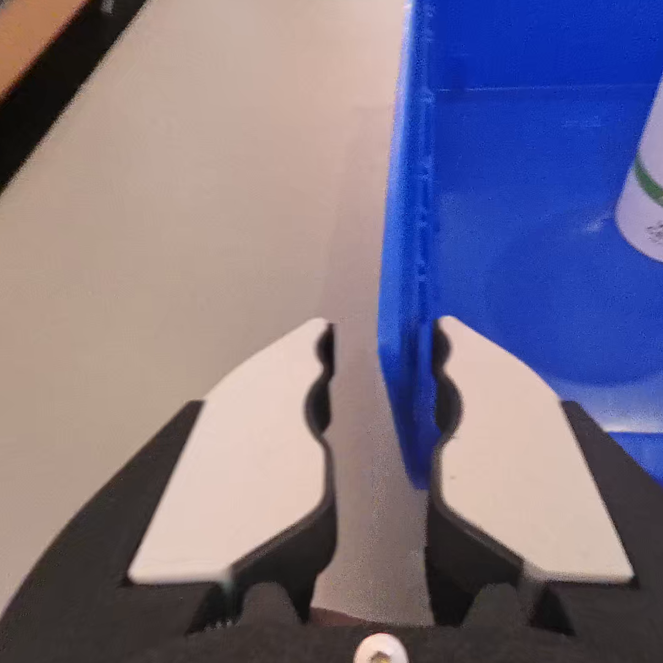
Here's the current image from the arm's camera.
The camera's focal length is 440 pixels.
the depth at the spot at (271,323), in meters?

0.234 meters

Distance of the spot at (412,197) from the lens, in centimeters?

14.0 centimeters

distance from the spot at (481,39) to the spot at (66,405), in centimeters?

31.9 centimeters

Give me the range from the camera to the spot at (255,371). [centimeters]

10.5 centimeters

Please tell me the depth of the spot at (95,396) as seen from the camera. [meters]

0.228 meters

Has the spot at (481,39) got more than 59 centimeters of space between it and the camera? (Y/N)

N

